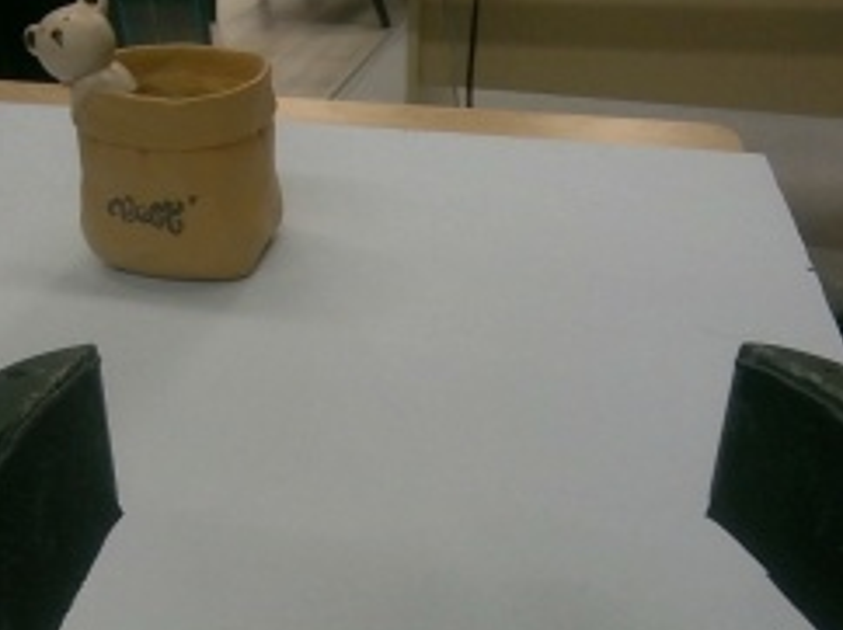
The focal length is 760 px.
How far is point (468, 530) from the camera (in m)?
0.213
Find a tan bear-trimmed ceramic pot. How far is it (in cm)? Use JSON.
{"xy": [179, 186], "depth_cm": 28.8}
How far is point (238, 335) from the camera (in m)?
0.289
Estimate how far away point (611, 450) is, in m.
0.235
